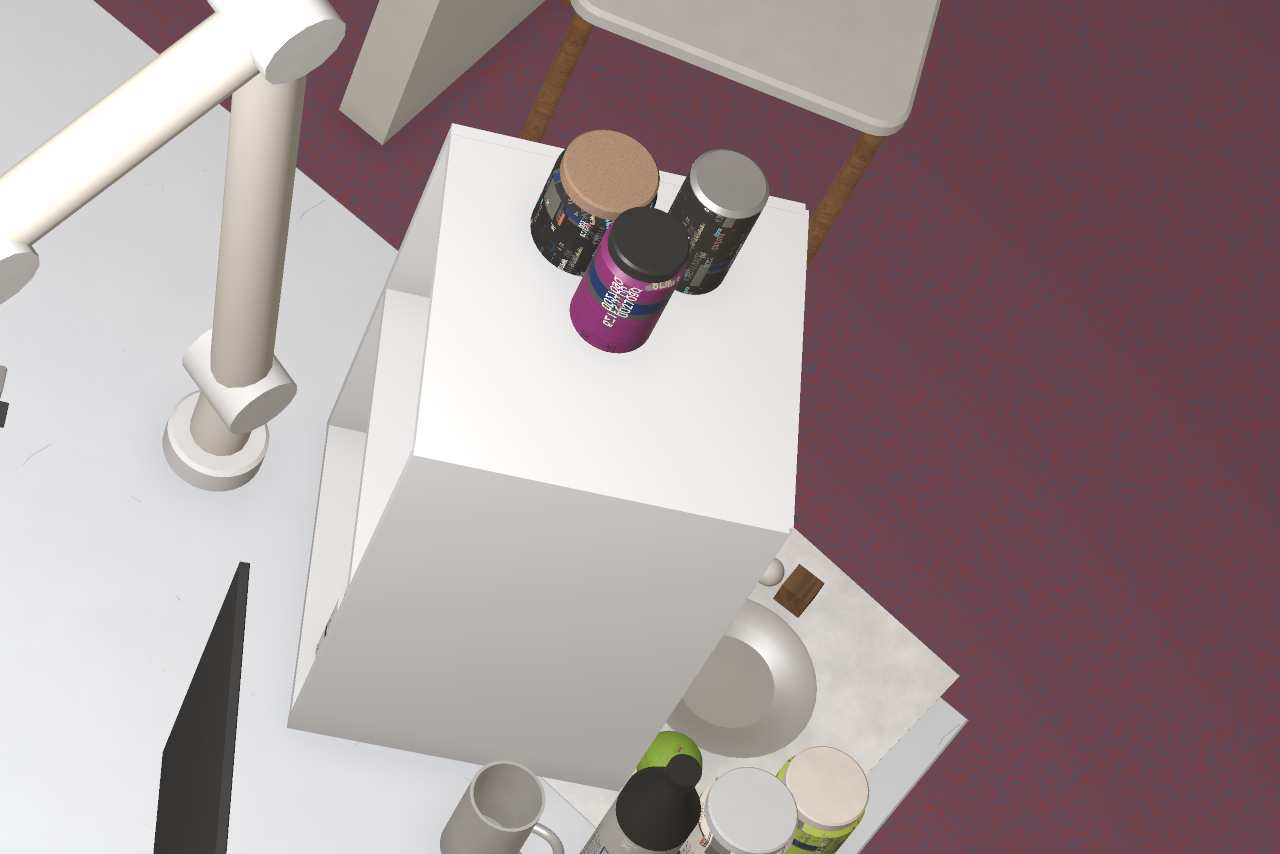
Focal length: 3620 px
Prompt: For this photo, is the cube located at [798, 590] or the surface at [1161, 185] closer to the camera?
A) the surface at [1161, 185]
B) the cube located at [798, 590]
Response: B

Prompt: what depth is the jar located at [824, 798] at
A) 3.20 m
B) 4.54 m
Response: A

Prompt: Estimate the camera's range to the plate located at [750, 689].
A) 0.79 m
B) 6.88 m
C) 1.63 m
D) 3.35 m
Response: D

